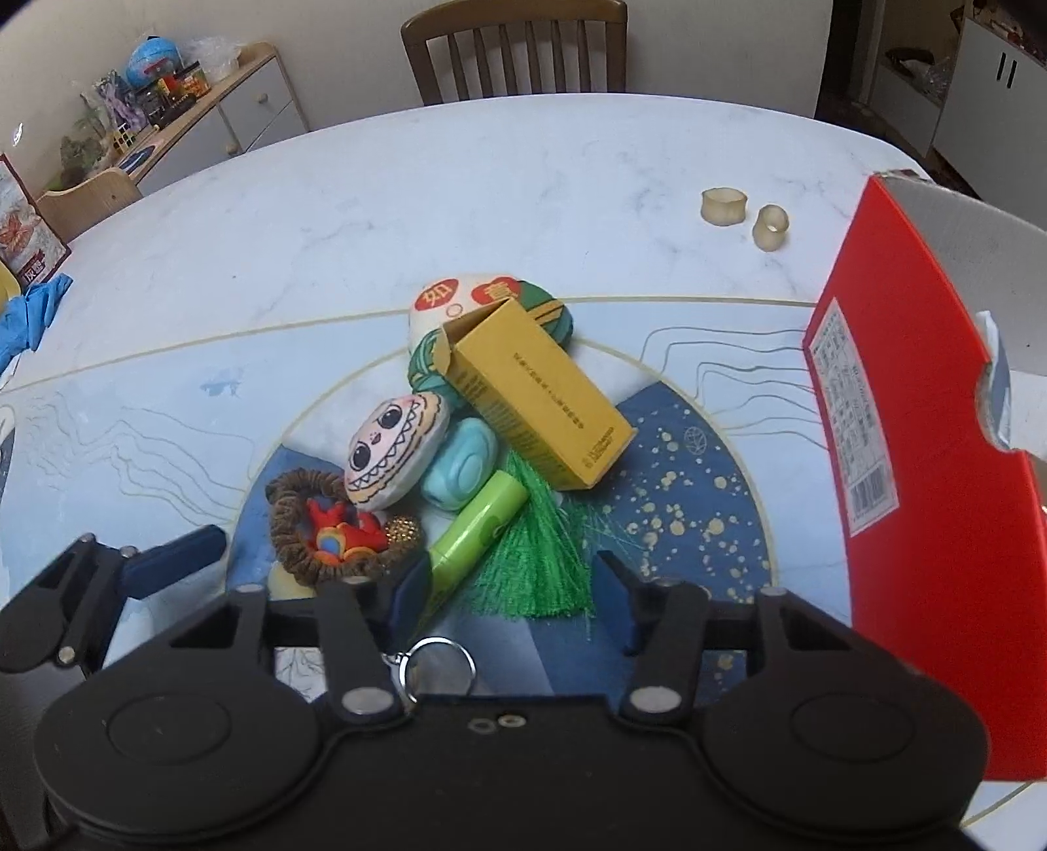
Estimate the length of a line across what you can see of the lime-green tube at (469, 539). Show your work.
Actual size ≈ 1.6 cm
Edge pixels: (451, 525), (484, 552)
Apparent size = √((484 − 451)² + (552 − 525)²) = 43 px
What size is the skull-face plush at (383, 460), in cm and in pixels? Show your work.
Actual size ≈ 5.3 cm
Edge pixels: (352, 501), (436, 394)
Apparent size = √((436 − 352)² + (501 − 394)²) = 136 px
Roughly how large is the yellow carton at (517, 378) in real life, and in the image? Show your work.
Actual size ≈ 7.8 cm
Edge pixels: (459, 317), (606, 471)
Apparent size = √((606 − 459)² + (471 − 317)²) = 213 px
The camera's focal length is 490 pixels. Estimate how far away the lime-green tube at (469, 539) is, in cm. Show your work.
Depth = focal length × actual size ÷ apparent size = 490 × 1.6 ÷ 43 = 18.2 cm
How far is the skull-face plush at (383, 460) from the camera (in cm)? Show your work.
Depth = focal length × actual size ÷ apparent size = 490 × 5.3 ÷ 136 = 19.1 cm
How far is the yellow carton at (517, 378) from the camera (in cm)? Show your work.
Depth = focal length × actual size ÷ apparent size = 490 × 7.8 ÷ 213 = 17.9 cm
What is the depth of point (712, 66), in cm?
80.8
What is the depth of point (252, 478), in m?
0.230
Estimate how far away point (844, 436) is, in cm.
18.0
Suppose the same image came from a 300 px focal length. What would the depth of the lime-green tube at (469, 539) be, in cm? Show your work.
Depth = focal length × actual size ÷ apparent size = 300 × 1.6 ÷ 43 = 11.2 cm
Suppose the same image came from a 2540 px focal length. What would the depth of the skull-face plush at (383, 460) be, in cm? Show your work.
Depth = focal length × actual size ÷ apparent size = 2540 × 5.3 ÷ 136 = 99.0 cm
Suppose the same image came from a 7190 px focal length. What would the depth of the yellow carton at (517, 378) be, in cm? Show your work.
Depth = focal length × actual size ÷ apparent size = 7190 × 7.8 ÷ 213 = 263.3 cm
